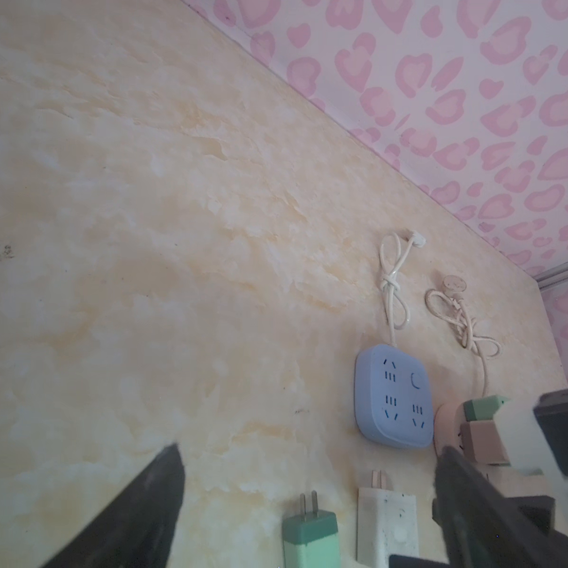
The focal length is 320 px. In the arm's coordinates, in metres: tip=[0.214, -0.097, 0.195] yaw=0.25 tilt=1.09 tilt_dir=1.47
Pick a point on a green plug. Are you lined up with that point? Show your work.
Green plug: at (307, 529)
Spot straight below the gripper: (157, 476)
Error right in the picture ~ 0.113 m
Error up in the picture ~ -0.035 m
Picture right, in the arm's axes = (cos(yaw), sin(yaw)) = (cos(0.25), sin(0.25)) = (0.969, 0.247)
Picture up, in the arm's axes = (-sin(yaw), cos(yaw)) = (-0.247, 0.969)
Move = error right * picture right + error up * picture up = 0.113 * (0.969, 0.247) + (-0.035) * (-0.247, 0.969) = (0.118, -0.006) m
Target = tip + move = (0.214, -0.097) + (0.118, -0.006) = (0.332, -0.103) m
Length of the move = sqrt(0.118**2 + (-0.006)**2) = 0.118 m
Lined up (within 0.02 m)? 0.118 >= 0.02, so no
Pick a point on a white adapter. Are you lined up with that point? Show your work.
White adapter: at (386, 510)
Spot straight below the gripper: (157, 476)
Error right in the picture ~ 0.196 m
Error up in the picture ~ -0.026 m
Picture right, in the arm's axes = (cos(yaw), sin(yaw)) = (cos(0.25), sin(0.25)) = (0.969, 0.247)
Picture up, in the arm's axes = (-sin(yaw), cos(yaw)) = (-0.247, 0.969)
Move = error right * picture right + error up * picture up = 0.196 * (0.969, 0.247) + (-0.026) * (-0.247, 0.969) = (0.196, 0.023) m
Target = tip + move = (0.214, -0.097) + (0.196, 0.023) = (0.410, -0.074) m
Length of the move = sqrt(0.196**2 + 0.023**2) = 0.197 m
Lined up (within 0.02 m)? 0.197 >= 0.02, so no
